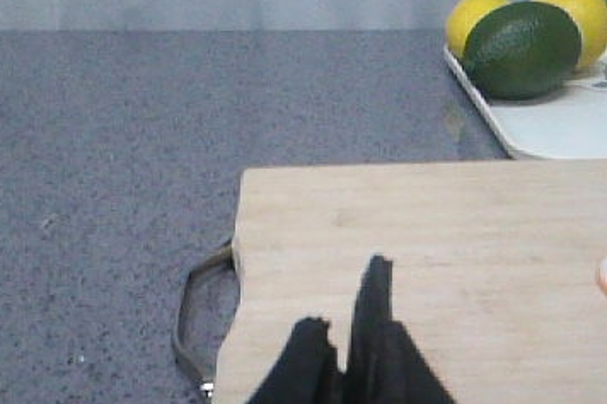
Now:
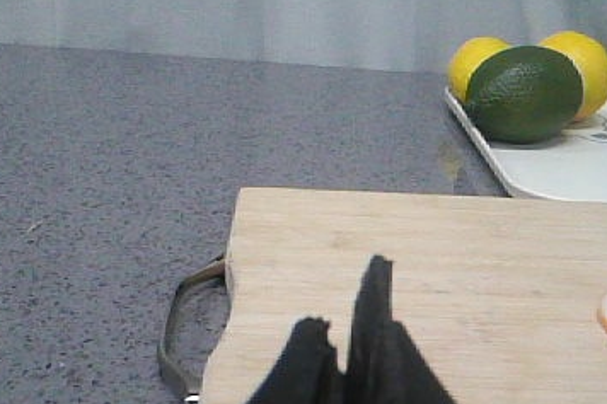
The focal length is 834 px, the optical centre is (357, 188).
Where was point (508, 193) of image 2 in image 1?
[509, 154]
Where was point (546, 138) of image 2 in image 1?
[546, 92]
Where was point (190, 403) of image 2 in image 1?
[205, 391]
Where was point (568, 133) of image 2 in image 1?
[569, 84]
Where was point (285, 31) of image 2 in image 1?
[281, 0]
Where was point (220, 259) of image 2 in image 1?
[228, 245]
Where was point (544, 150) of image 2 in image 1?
[545, 105]
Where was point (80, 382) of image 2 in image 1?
[101, 375]
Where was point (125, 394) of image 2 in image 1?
[144, 384]
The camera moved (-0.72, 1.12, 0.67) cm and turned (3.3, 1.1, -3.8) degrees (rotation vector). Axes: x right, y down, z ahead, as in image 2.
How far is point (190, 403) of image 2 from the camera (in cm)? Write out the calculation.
Same point in image 1: (205, 391)
Lens distortion: small
Without the rotation = (205, 391) rotated by (-3.3, -1.1, 3.8) degrees = (171, 432)
Disparity in y = 432 - 403 = 29 px
Pixels from centre = 432 - 188 = 244 px
Depth = (focal length * move down - pixels from centre * move ahead) / disparity = (834 * 1.12 - 244 * 0.67) / 29 = (934.08 - 163.48) / 29 = 770.6 / 29 = 26.6 cm
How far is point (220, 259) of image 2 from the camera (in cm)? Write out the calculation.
Same point in image 1: (228, 245)
Lens distortion: small
Without the rotation = (228, 245) rotated by (-3.3, -1.1, 3.8) degrees = (206, 284)
Disparity in y = 284 - 259 = 25 px
Pixels from centre = 284 - 188 = 96 px
Depth = (focal length * move down - pixels from centre * move ahead) / disparity = (834 * 1.12 - 96 * 0.67) / 25 = (934.08 - 64.32) / 25 = 869.76 / 25 = 34.8 cm
